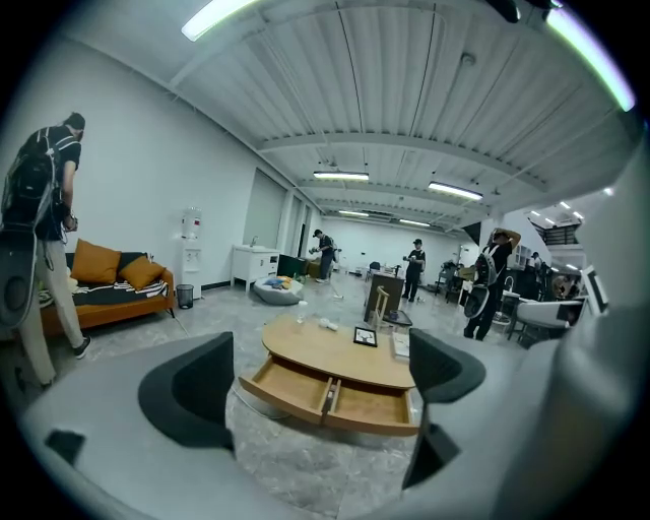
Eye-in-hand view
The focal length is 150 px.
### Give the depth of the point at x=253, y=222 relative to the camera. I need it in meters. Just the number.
3.29

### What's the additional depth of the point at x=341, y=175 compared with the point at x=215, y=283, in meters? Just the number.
0.47

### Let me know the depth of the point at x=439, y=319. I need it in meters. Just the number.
2.53

